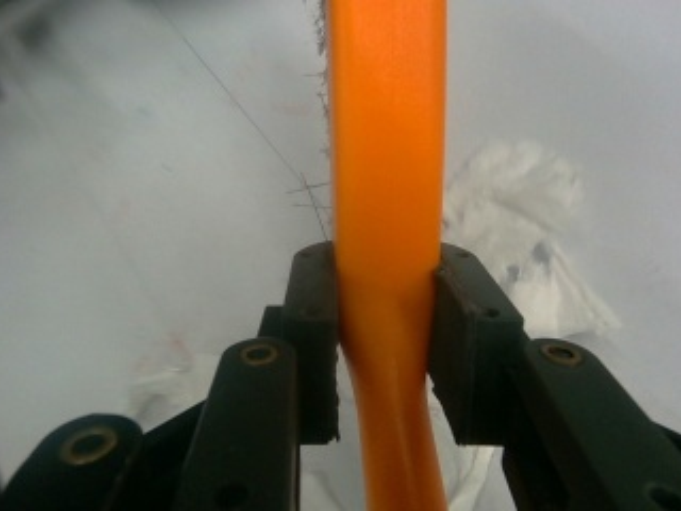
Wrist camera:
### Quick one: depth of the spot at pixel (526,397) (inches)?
Around 2.7 in.

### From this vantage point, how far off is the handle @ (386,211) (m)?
Estimated at 0.088 m.

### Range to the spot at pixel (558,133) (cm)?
20.2 cm.

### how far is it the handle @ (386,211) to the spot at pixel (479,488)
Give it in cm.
The distance is about 13.7 cm.

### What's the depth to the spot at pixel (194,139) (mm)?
The spot at pixel (194,139) sits about 241 mm away.

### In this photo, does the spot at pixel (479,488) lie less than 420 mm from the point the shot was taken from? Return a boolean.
True

